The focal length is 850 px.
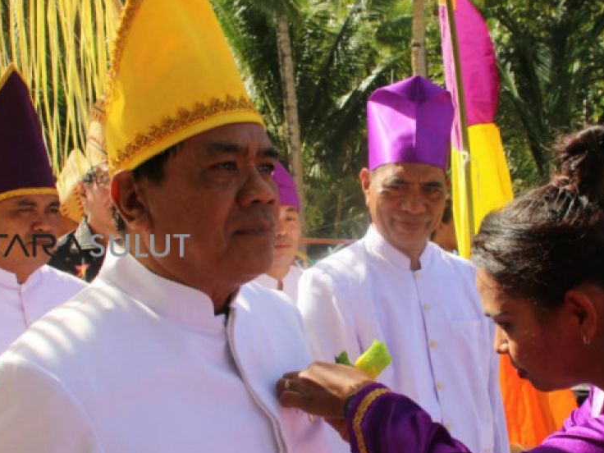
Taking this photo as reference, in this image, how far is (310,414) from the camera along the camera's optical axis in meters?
1.80

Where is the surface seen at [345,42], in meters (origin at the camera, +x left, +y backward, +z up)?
(-1.03, -19.91, 4.28)

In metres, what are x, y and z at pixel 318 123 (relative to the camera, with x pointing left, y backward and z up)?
(-0.38, -20.09, 2.41)

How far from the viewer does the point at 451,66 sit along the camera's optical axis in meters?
4.01

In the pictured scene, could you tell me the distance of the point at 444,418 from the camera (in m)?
2.82

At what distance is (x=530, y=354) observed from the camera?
178 cm

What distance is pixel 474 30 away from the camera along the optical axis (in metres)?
4.41

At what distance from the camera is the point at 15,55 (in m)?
2.39

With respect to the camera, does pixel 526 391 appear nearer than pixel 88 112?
No

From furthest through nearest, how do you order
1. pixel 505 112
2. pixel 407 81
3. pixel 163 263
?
pixel 505 112 → pixel 407 81 → pixel 163 263

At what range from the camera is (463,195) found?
3862 mm

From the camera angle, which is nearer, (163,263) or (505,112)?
(163,263)

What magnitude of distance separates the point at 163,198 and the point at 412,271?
1557 millimetres

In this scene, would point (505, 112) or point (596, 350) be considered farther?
point (505, 112)

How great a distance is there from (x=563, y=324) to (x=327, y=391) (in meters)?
0.51

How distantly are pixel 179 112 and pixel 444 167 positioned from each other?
165cm

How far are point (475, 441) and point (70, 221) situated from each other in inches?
108

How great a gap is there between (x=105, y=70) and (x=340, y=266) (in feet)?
3.27

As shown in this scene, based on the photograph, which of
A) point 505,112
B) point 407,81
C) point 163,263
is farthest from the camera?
point 505,112

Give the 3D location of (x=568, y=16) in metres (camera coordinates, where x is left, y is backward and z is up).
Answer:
(-6.30, -19.99, 4.99)

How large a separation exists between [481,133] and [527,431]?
1.47 meters

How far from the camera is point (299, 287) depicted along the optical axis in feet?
9.54

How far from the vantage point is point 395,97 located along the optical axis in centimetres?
339
